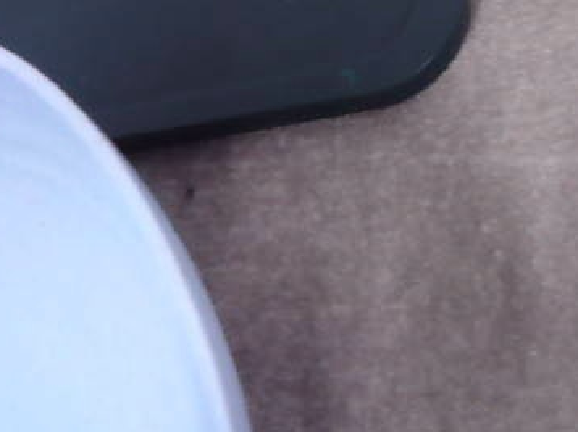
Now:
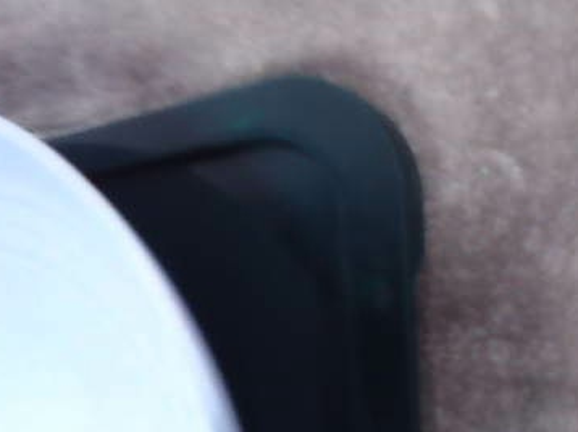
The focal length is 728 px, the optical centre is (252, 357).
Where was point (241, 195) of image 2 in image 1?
out of view
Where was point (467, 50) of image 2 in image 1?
out of view
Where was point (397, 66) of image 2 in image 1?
out of view
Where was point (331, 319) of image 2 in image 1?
out of view
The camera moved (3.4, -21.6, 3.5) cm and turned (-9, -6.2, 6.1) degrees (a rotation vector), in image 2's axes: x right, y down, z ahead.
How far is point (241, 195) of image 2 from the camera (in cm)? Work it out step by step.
Match in image 1: out of view, so can't triangulate
Estimated depth ~ 13.8 cm
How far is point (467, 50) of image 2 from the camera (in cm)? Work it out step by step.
Match in image 1: out of view, so can't triangulate
Estimated depth ~ 12.0 cm
